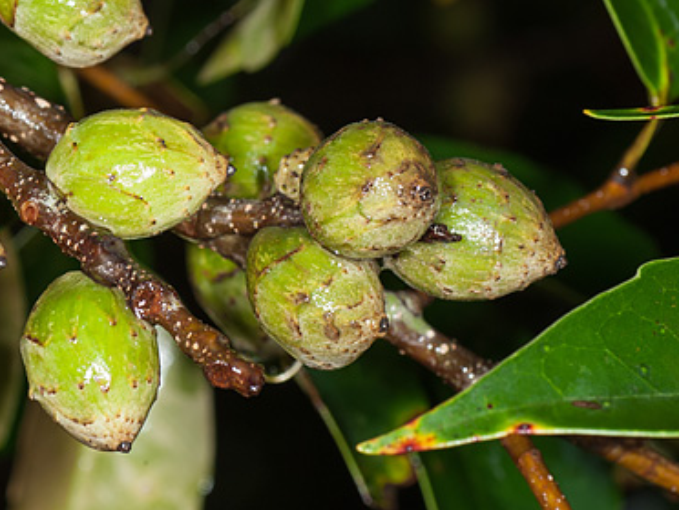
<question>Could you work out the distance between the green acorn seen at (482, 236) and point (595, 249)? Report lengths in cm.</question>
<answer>Around 6.7 cm.</answer>
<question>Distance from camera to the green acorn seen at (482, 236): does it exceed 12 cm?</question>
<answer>Yes.</answer>
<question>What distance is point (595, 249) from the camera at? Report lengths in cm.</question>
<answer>Around 24.7 cm.</answer>
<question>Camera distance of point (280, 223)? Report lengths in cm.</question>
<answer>Around 19.0 cm.</answer>
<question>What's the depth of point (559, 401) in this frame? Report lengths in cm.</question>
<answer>Around 17.5 cm.</answer>
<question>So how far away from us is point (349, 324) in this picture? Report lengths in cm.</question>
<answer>Around 18.1 cm.</answer>
